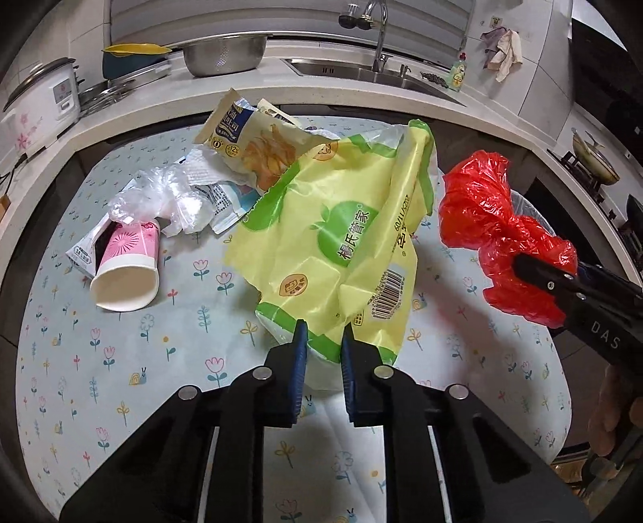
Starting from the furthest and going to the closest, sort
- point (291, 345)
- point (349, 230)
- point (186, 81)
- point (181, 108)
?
point (186, 81) → point (181, 108) → point (349, 230) → point (291, 345)

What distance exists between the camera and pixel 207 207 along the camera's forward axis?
0.215 meters

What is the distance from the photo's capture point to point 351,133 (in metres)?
0.422

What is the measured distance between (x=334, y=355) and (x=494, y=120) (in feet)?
3.226

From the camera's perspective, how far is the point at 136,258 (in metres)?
0.155

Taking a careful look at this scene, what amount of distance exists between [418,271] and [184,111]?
1.640ft

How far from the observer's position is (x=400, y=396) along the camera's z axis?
63 millimetres

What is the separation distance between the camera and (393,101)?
47.4cm

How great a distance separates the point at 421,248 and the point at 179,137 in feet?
1.518

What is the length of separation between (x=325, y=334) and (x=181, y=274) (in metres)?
0.164

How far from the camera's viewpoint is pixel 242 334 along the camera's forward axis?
0.181 m

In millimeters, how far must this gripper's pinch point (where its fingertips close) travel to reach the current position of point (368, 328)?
25

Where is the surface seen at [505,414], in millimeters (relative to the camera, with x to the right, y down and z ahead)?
(170, 142, 148)

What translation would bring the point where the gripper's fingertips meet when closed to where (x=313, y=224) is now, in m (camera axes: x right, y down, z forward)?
(-0.005, -0.055, 0.005)

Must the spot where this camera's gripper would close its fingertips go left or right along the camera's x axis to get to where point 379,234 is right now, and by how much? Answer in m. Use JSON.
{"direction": "right", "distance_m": 0.027}

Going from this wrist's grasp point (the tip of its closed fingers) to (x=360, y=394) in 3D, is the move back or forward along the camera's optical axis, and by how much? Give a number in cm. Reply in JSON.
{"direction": "back", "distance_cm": 6.1}

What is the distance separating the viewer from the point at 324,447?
13.6cm

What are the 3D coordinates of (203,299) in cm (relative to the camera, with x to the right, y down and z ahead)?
(-10.3, 3.3, 19.4)

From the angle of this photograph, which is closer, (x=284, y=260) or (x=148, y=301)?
(x=284, y=260)

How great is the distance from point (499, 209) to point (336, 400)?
0.180 meters

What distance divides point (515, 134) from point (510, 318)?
831 millimetres

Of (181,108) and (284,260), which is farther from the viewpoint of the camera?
(181,108)

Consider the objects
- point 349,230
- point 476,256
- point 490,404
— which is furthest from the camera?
point 476,256

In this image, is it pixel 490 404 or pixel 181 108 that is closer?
pixel 490 404

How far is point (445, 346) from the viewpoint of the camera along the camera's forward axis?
190 millimetres

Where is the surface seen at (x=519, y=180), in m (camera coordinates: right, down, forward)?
(0.882, -0.361, 0.803)

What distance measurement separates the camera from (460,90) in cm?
93.4
